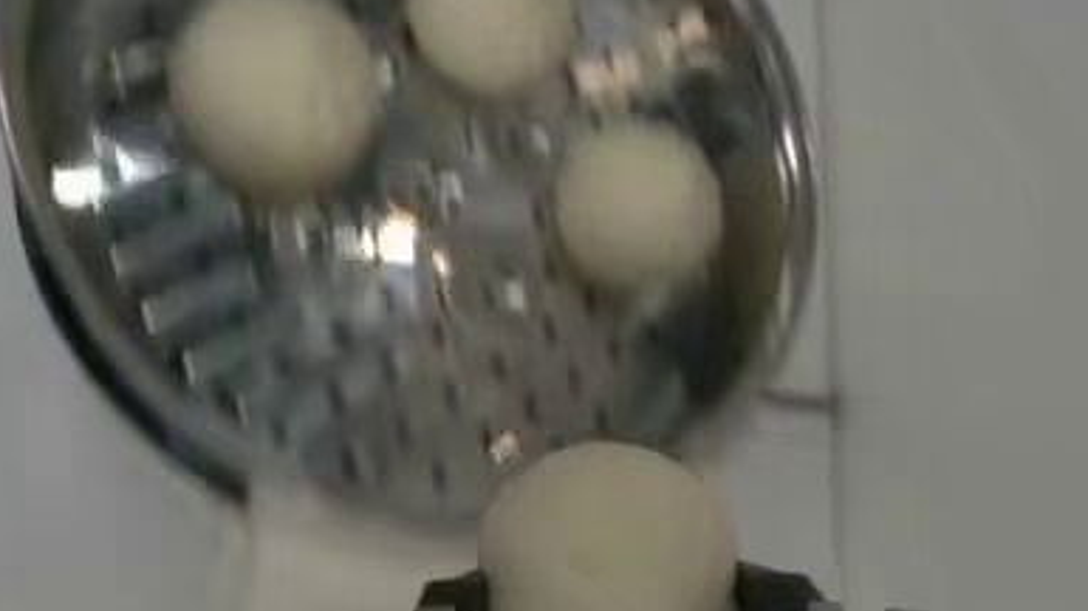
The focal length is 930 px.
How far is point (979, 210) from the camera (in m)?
0.566
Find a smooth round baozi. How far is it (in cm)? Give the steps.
Position in the image: (269, 63)
Endpoints: (170, 94), (380, 94)
Size in pixels = 380 - 170 = 210 px
Real size ~ 7.6 cm
Depth = focal length * real size / size in pixels = 930 * 7.6 / 210 = 33.7 cm
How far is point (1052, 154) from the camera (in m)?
0.526
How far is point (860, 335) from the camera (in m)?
0.634
